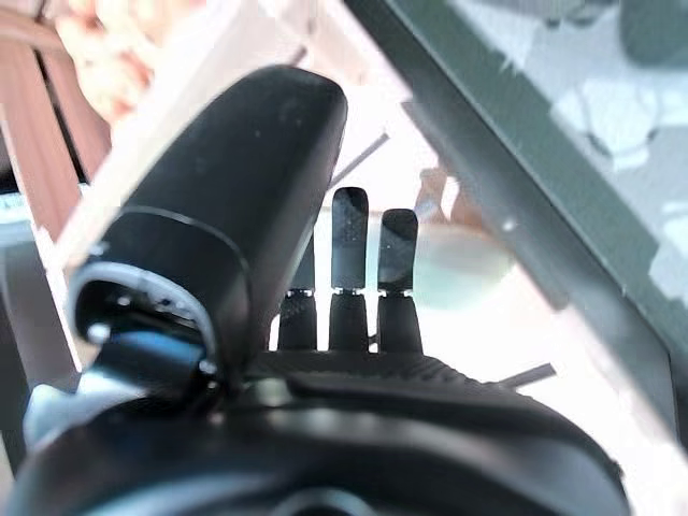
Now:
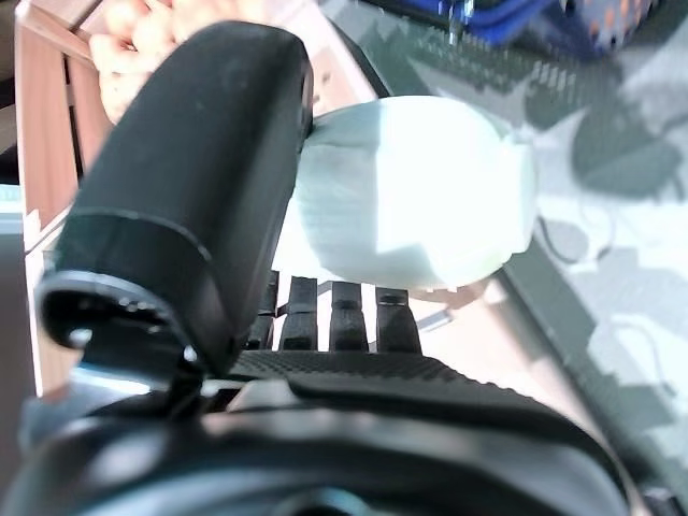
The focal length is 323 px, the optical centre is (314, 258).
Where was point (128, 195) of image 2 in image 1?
moved
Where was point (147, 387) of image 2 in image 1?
moved
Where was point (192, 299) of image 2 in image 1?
on the gripper
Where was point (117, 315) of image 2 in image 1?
on the gripper
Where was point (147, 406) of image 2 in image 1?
on the gripper
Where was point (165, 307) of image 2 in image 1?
on the gripper
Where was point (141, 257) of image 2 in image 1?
on the gripper
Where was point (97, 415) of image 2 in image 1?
on the gripper
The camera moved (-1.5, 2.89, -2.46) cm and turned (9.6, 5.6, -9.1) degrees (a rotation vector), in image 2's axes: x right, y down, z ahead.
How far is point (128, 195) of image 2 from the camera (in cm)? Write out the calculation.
Same point in image 1: it moved, so can't triangulate
Depth by eye ≈ 5.2 cm
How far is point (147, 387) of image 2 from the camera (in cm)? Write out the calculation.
Same point in image 1: it moved, so can't triangulate
Depth by eye ≈ 5.0 cm
